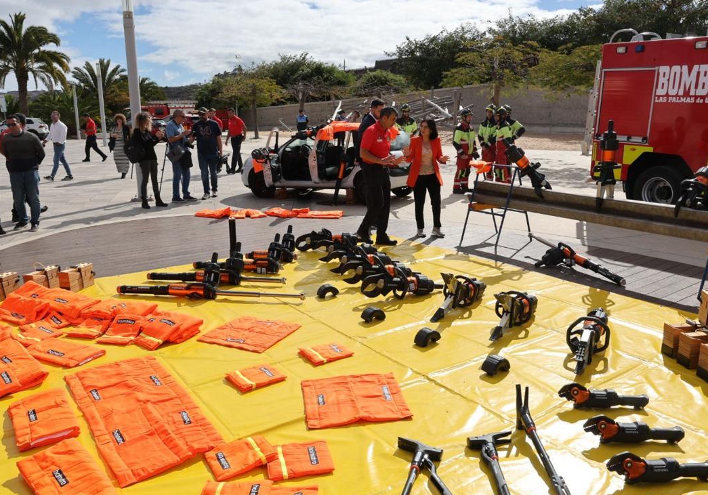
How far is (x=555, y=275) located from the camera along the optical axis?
282 inches

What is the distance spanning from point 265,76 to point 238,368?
45369 mm

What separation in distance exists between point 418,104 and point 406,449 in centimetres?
3643

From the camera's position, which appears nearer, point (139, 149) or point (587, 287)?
point (587, 287)

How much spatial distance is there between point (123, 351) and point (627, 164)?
9467mm

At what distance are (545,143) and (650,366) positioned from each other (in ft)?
83.6

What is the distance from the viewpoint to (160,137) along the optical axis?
11900 millimetres

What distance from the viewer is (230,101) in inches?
1837

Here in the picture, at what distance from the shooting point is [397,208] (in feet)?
38.4

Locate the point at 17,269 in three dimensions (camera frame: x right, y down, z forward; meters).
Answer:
(-4.37, 0.29, 7.34)

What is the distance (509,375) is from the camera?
4.44m

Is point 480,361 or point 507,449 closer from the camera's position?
point 507,449

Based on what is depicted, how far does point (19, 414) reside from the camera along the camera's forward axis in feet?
12.3

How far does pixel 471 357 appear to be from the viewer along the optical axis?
4758 millimetres

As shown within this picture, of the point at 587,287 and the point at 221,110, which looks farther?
the point at 221,110

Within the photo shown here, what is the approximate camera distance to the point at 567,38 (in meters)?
41.8

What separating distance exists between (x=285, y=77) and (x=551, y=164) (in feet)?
140

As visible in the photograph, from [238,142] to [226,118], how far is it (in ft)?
75.1

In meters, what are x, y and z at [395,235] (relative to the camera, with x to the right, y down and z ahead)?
(0.67, -0.19, 9.21)

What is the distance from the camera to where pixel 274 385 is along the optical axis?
4271 mm

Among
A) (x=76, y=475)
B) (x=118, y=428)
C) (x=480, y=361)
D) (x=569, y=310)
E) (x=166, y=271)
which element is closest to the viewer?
(x=76, y=475)

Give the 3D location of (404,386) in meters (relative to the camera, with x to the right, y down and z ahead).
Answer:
(0.38, 1.05, 4.28)

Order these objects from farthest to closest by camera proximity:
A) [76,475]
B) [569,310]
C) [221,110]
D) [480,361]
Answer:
[221,110] → [569,310] → [480,361] → [76,475]
